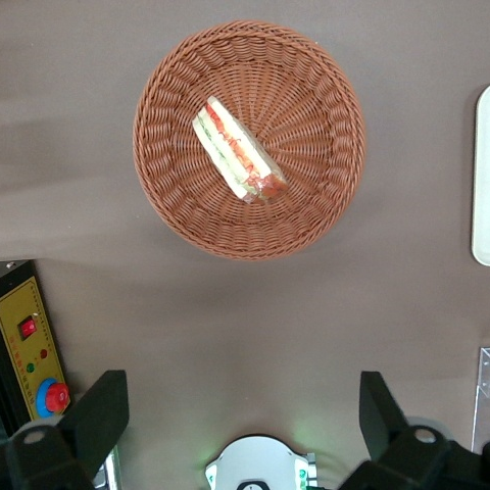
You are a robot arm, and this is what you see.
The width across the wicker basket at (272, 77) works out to 0.287 m.
